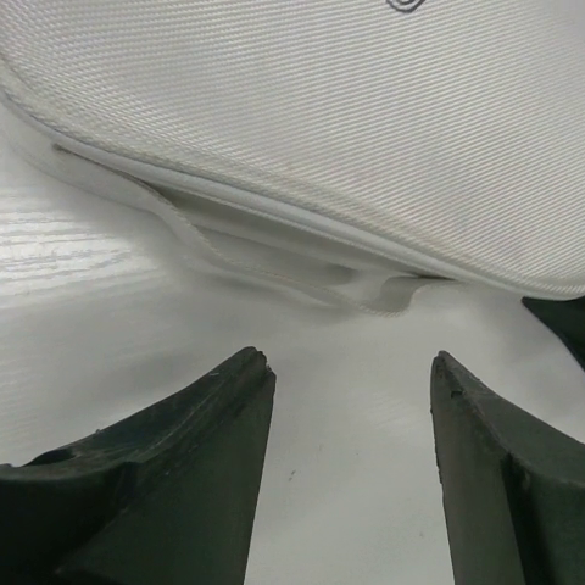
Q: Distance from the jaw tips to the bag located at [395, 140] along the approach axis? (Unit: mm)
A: 75
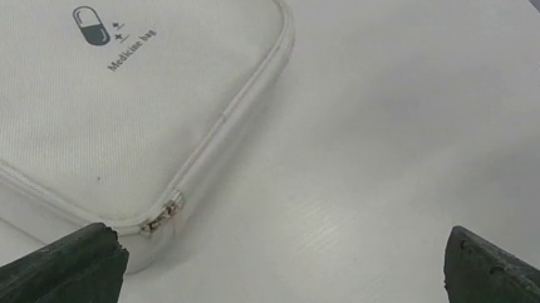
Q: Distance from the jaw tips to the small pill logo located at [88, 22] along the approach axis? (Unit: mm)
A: 248
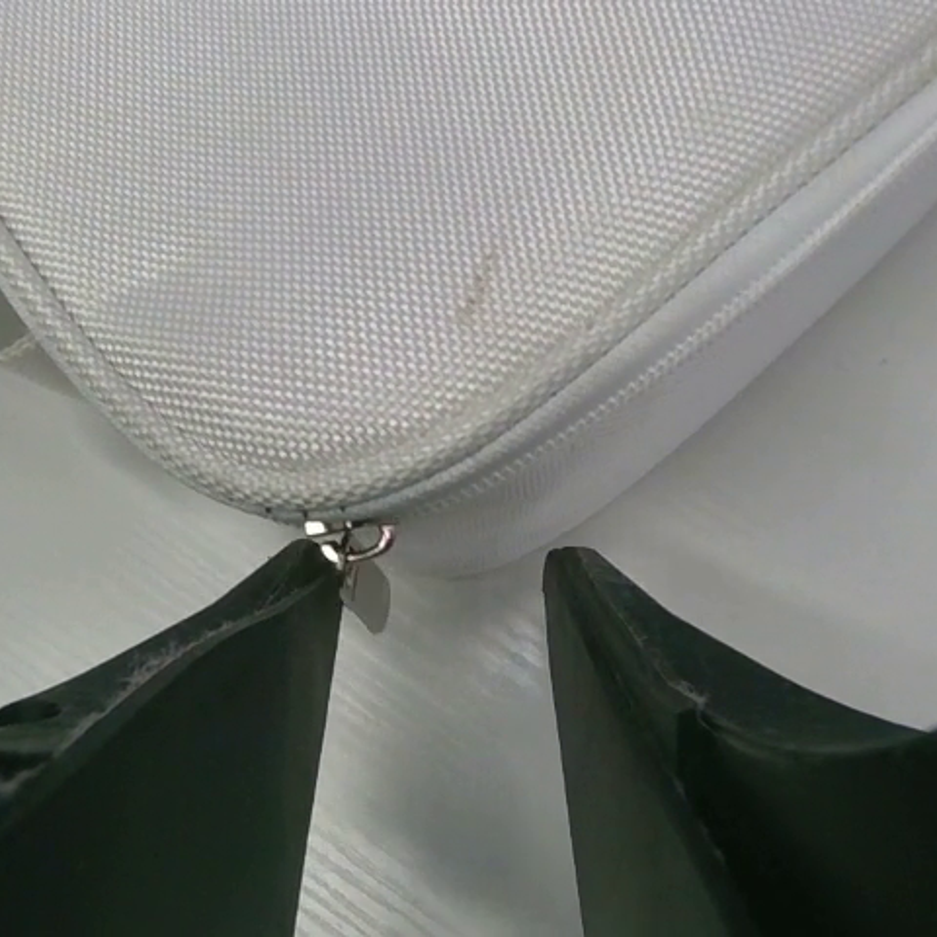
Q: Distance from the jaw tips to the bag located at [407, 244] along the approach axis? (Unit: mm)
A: 14
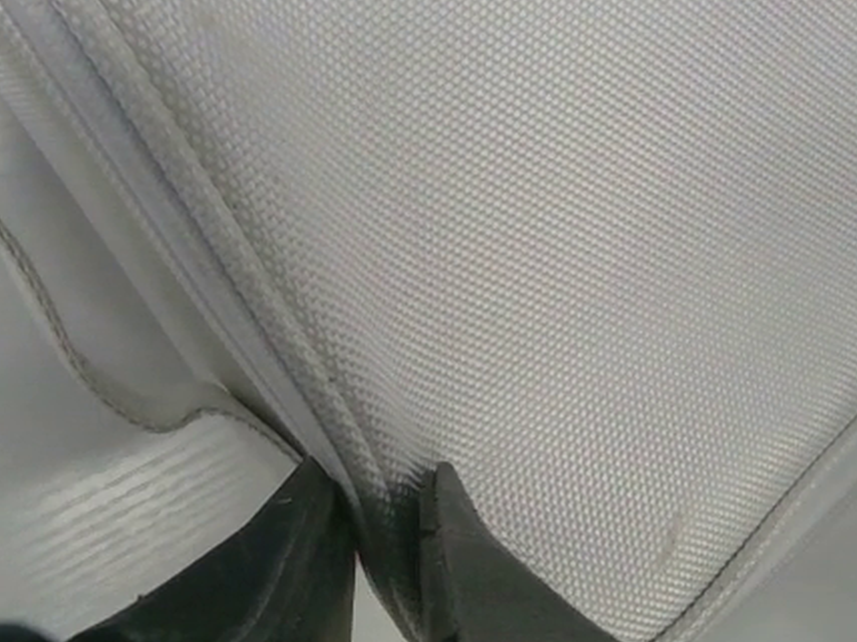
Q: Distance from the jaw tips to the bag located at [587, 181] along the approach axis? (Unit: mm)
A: 41
